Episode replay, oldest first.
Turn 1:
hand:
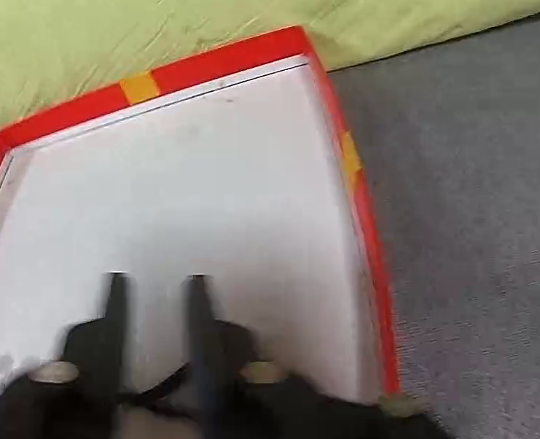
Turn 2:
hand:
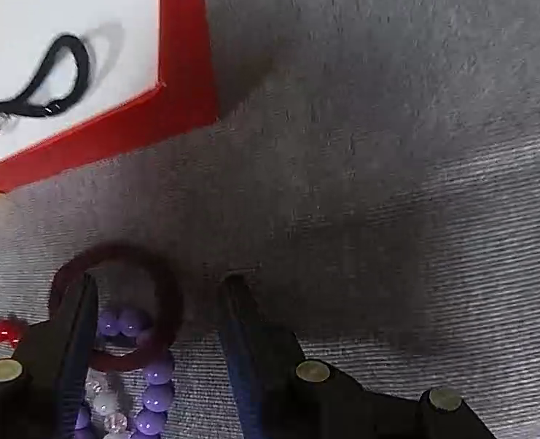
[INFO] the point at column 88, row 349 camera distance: 9.7 centimeters
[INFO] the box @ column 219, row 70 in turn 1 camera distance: 29.7 centimeters
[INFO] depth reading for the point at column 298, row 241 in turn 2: 12.9 centimeters
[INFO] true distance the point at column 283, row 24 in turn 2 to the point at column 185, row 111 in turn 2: 4.6 centimeters
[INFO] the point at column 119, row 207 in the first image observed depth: 25.9 centimeters
